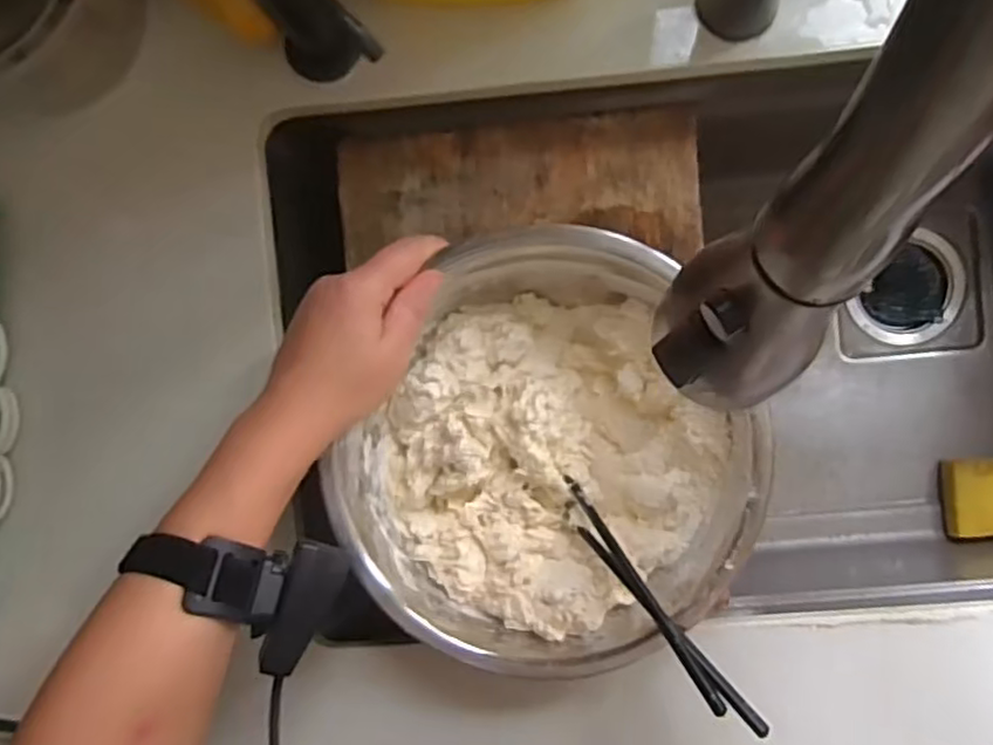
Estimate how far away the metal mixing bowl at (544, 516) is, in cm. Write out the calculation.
Edges: (544, 228), (548, 678)
Physical span ≈ 27.1 cm
Span in the image = √((548 - 544)² + (678 - 228)²) = 450 px
Focal length ≈ 740 px
Distance = focal length · physical span / span in the image = 740 · 27.1 / 450 = 44.6 cm
